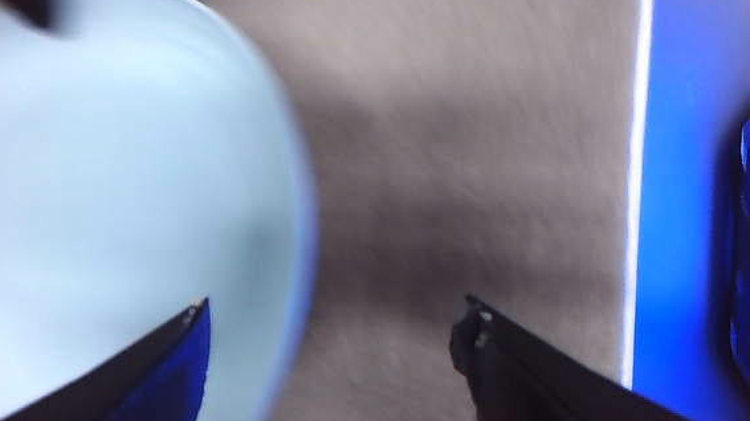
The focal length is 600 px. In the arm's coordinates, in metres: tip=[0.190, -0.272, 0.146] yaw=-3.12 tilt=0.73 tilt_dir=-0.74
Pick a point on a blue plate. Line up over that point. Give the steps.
Blue plate: pixel (76, 211)
Where the gripper would land: (524, 293)
Error right in the image ≈ -0.158 m
Error up in the image ≈ 0.036 m
Image right, in the arm's axes = (cos(yaw), sin(yaw)) = (cos(-3.12), sin(-3.12)) = (-1.000, -0.022)
Image up, in the arm's axes = (-sin(yaw), cos(yaw)) = (0.022, -1.000)
Move = error right × image right + error up × image up = -0.158 × (-1.000, -0.022) + 0.036 × (0.022, -1.000) = (0.159, -0.033) m
New position = tip + move = (0.190, -0.272) + (0.159, -0.033) = (0.349, -0.305) m
Length of the move = √(0.159² + (-0.033)²) = 0.162 m
Lined up already (within 0.02 m)? 0.162 ≥ 0.02, so no
